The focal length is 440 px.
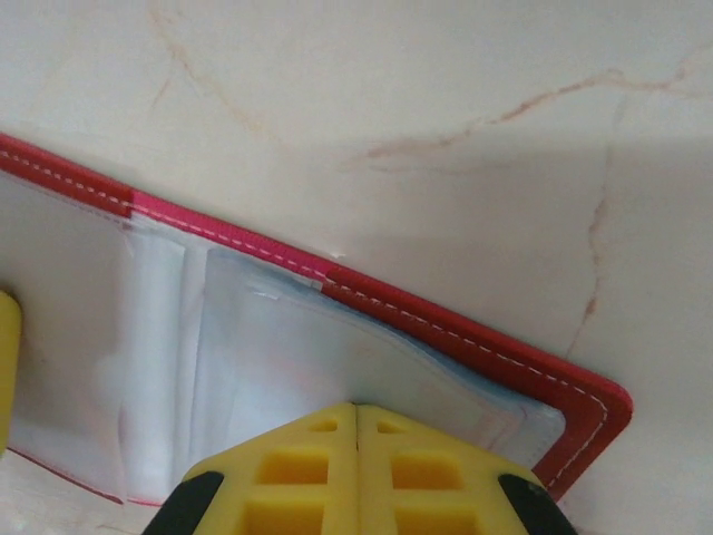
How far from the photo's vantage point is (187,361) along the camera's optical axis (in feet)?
0.347

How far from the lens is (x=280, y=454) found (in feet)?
0.232

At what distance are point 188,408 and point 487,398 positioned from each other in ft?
0.247

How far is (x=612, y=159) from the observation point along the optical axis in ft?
0.202

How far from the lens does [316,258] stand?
0.275 feet

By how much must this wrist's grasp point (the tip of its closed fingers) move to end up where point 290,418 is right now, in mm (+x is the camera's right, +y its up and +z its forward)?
(-16, -1, 7)

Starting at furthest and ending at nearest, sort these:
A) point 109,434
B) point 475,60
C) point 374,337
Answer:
point 109,434, point 374,337, point 475,60

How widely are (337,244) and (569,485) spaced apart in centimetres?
6.7

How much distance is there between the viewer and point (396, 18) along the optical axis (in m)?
0.062

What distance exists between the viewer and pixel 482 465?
0.066 metres

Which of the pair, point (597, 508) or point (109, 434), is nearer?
point (597, 508)

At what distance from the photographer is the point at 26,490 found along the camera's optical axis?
0.585 feet

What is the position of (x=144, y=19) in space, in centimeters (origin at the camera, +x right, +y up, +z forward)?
(-3.6, 4.2, 7.4)

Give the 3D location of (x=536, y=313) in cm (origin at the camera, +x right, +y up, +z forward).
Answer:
(3.1, -0.8, 7.5)

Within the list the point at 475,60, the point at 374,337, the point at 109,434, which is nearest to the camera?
the point at 475,60

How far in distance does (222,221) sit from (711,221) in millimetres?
81

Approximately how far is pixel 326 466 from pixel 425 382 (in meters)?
0.026

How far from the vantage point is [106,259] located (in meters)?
0.100

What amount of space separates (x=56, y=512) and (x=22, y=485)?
1.7cm

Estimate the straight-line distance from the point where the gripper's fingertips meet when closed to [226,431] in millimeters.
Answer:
39

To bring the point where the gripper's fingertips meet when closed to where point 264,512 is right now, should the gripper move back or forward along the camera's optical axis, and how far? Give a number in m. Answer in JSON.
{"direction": "back", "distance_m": 0.035}

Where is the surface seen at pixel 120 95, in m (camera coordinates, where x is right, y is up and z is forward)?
(-0.044, 0.033, 0.082)

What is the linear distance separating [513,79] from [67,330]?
0.397 feet

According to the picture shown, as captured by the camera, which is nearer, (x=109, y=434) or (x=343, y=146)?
(x=343, y=146)

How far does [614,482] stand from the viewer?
0.086 m

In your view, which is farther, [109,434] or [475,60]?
[109,434]

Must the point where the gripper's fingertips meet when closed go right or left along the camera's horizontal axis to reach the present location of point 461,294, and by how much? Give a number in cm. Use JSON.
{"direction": "right", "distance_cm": 1.8}
